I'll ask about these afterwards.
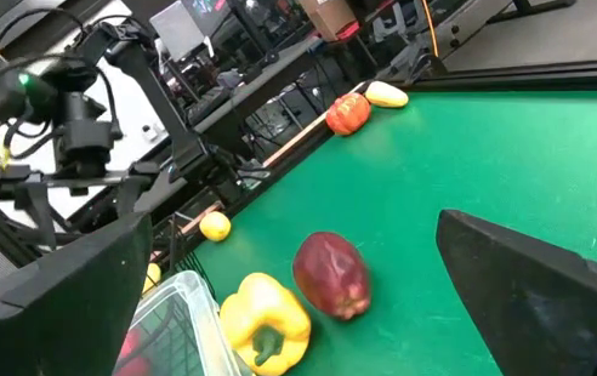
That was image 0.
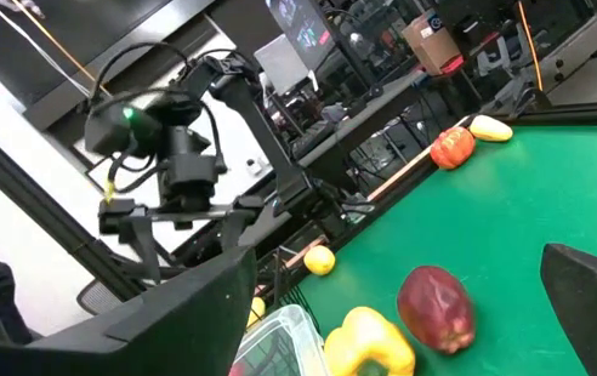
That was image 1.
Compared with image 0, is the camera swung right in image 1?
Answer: No
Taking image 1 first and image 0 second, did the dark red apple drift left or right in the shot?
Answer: Left
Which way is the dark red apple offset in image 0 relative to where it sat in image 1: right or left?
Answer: Left
